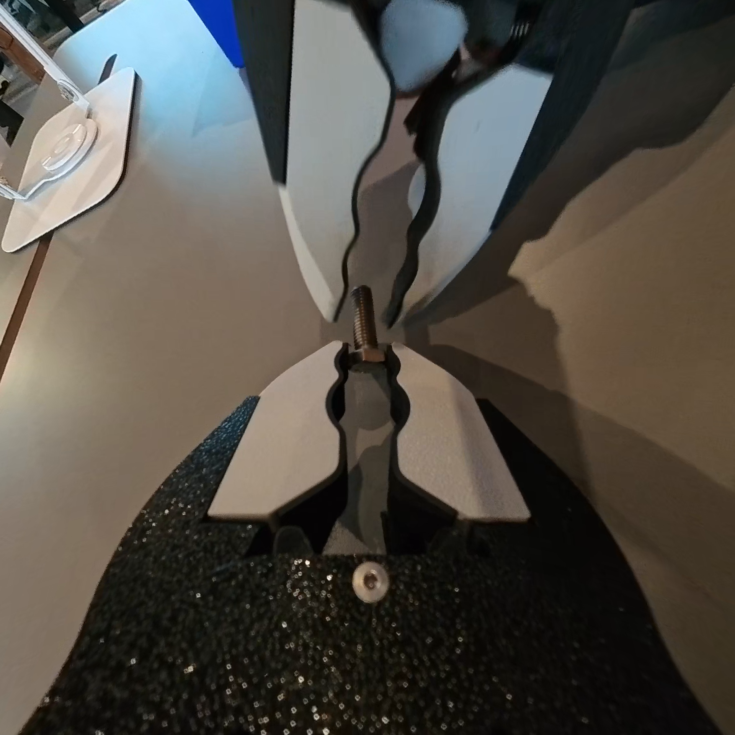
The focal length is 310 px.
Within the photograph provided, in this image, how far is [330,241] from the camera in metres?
0.107

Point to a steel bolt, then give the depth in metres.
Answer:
(361, 318), 0.127 metres

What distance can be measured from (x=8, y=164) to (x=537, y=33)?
2.093 feet

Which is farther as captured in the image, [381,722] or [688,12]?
[688,12]

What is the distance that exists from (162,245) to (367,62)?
231 mm

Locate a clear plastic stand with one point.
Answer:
(71, 159)

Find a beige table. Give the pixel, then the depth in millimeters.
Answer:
(159,358), 203 millimeters

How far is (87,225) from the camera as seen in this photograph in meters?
0.289

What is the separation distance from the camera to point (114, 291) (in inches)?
9.53

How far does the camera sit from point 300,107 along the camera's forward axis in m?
0.083

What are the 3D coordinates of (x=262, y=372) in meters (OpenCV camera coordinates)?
(-0.059, 0.003, 0.174)

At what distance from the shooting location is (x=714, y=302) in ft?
0.384

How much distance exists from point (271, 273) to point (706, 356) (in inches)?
8.25

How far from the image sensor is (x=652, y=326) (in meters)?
0.121

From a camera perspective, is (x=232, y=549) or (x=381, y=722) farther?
(x=232, y=549)

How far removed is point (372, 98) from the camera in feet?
0.271

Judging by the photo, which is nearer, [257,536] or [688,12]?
[257,536]

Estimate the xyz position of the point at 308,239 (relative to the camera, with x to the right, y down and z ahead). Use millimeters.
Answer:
(-20, -44, 105)

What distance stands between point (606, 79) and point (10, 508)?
1.431 feet

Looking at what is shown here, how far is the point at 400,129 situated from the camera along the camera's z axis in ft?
0.654
